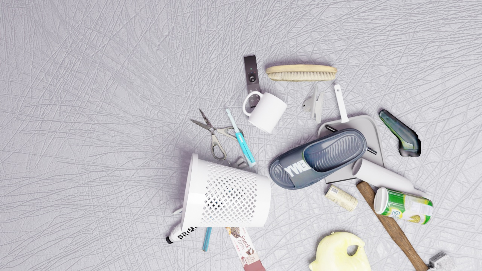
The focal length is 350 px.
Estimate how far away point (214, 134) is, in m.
0.99
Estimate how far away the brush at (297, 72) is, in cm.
95.6
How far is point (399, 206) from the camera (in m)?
0.82
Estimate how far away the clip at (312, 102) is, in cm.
95.0
